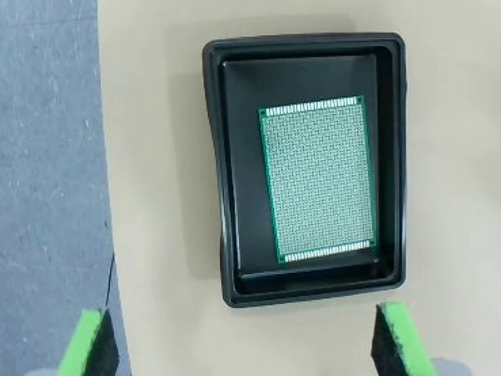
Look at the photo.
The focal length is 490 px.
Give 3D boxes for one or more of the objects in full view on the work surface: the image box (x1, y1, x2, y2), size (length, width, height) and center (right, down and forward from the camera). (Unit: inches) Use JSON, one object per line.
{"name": "black plastic tray", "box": [204, 33, 406, 307], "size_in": [7.4, 5.4, 1.4], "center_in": [1.6, -0.5, 13.6]}

